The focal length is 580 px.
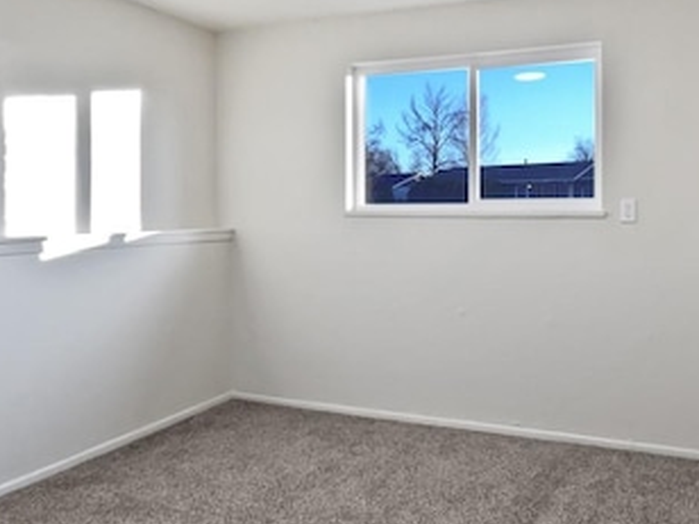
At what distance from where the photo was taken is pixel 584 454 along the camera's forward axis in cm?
282

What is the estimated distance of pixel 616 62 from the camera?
8.77ft

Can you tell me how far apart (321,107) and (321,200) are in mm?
570

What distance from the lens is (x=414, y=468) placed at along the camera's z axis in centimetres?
285

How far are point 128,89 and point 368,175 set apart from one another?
1.39m

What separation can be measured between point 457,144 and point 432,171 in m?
0.22

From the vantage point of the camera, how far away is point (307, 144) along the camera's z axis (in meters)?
3.65

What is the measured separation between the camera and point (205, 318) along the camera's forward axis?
154 inches

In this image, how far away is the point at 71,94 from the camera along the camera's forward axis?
10.3ft

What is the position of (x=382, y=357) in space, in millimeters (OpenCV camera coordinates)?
(232, 537, 3508)

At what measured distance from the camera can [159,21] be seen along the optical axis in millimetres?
3546

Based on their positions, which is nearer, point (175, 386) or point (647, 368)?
point (647, 368)

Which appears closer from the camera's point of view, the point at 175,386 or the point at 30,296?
the point at 30,296

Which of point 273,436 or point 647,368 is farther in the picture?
point 273,436

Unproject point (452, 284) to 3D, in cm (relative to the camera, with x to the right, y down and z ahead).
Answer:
(60, 11, 324)

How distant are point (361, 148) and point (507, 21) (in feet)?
3.81

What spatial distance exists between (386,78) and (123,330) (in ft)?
6.57

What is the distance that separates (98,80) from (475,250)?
85.3 inches

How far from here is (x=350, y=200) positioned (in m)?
3.59

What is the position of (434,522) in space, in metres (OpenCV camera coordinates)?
(0.36, 0.99, 2.35)

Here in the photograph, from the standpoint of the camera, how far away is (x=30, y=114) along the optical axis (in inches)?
117
